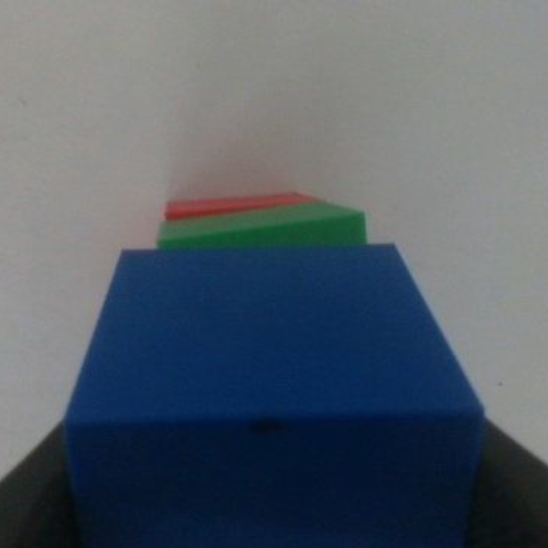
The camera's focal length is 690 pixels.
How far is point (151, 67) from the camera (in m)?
0.245
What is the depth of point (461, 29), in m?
0.259
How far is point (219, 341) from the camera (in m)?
0.114
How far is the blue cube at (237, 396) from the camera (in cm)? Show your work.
Actual size ≈ 6.1 cm
Opposite edges: (72, 396), (475, 396)
Size in the image = 475 − 72 = 403 px
Distance = focal length × actual size / size in the image = 690 × 6.1 / 403 = 10.4 cm
